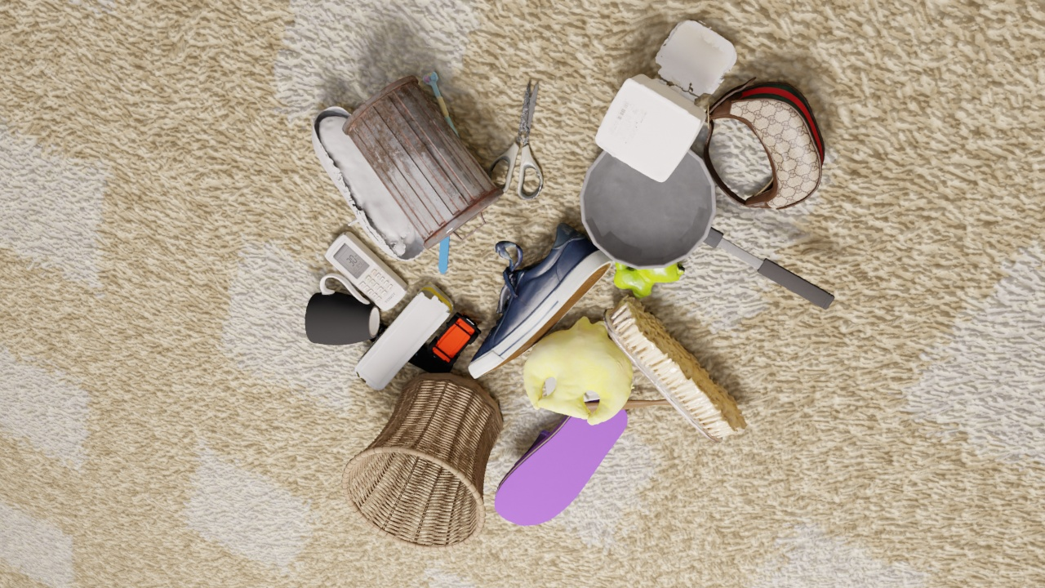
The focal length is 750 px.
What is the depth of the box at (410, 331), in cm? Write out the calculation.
Edges: (443, 292), (364, 382)
Physical span across the view ≈ 19.2 cm
Span in the image = √((443 − 364)² + (382 − 292)²) = 120 px
Distance from the camera = focal length × physical span / span in the image = 750 × 19.2 / 120 = 120.0 cm
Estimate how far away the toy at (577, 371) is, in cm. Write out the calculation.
Edges: (523, 370), (632, 370)
Physical span across the view ≈ 16.2 cm
Span in the image = 632 − 523 = 109 px
Distance from the camera = focal length × physical span / span in the image = 750 × 16.2 / 109 = 111.5 cm
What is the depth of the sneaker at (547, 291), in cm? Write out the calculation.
Edges: (595, 245), (468, 371)
Physical span across the view ≈ 26.5 cm
Span in the image = √((595 − 468)² + (371 − 245)²) = 179 px
Distance from the camera = focal length × physical span / span in the image = 750 × 26.5 / 179 = 111.0 cm
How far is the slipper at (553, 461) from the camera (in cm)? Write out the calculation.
Edges: (621, 410), (524, 525)
Physical span across the view ≈ 24.8 cm
Span in the image = √((621 − 524)² + (525 − 410)²) = 150 px
Distance from the camera = focal length × physical span / span in the image = 750 × 24.8 / 150 = 124.0 cm
